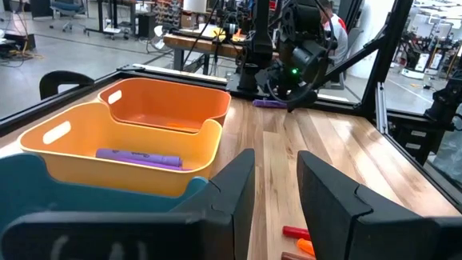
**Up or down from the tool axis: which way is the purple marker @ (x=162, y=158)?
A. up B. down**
B

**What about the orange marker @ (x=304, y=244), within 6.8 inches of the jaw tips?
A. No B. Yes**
A

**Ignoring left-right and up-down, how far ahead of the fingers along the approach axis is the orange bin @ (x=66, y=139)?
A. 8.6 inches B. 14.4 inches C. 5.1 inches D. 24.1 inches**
A

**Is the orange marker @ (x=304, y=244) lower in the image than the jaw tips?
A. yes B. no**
A

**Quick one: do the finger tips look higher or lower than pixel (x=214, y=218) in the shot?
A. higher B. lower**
A

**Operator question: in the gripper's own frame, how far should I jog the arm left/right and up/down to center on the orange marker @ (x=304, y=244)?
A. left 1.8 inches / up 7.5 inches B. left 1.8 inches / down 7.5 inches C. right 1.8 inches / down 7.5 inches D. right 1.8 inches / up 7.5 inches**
C

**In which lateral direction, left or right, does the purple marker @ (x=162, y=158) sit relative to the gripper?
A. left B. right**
A

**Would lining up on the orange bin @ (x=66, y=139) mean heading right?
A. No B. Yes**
A

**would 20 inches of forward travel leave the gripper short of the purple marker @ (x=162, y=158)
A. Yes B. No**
B

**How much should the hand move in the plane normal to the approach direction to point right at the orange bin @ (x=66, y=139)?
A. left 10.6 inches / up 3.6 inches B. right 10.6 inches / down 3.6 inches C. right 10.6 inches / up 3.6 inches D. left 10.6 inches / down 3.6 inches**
D

